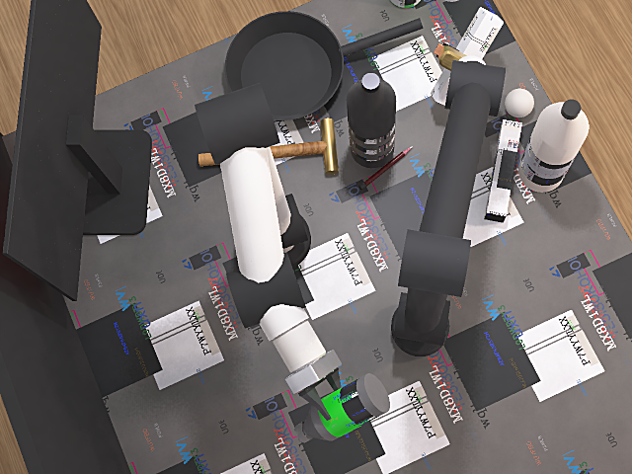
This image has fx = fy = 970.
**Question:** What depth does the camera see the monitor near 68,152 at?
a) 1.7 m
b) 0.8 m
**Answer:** a)

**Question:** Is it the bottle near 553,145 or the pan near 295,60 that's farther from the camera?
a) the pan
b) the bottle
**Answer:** a)

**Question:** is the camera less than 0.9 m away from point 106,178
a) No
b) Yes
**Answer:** a)

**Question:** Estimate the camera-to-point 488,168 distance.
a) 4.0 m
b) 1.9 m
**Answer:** b)

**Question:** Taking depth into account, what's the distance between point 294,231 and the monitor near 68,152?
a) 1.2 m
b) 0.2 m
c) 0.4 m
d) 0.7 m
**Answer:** c)

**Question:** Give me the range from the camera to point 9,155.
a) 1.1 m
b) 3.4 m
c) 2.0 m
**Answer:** c)

